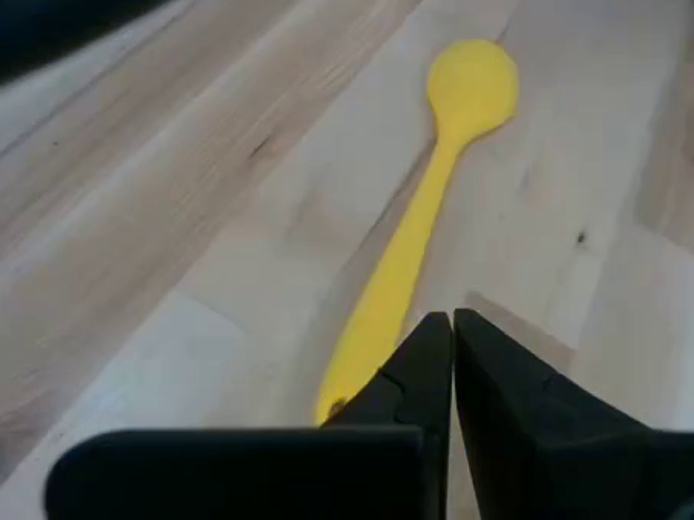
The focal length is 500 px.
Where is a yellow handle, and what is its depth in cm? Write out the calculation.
Location: (366, 343)
Opposite edges: (371, 273), (410, 292)
Span in pixels = √((410 - 371)² + (292 - 273)²) = 43 px
Physical span ≈ 1.5 cm
Distance from the camera = focal length × physical span / span in pixels = 500 × 1.5 / 43 = 17.4 cm
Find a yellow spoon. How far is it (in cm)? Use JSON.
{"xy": [472, 82], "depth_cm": 23.2}
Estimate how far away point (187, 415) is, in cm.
14.8
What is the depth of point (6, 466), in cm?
13.2
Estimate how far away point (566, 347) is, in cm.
18.9
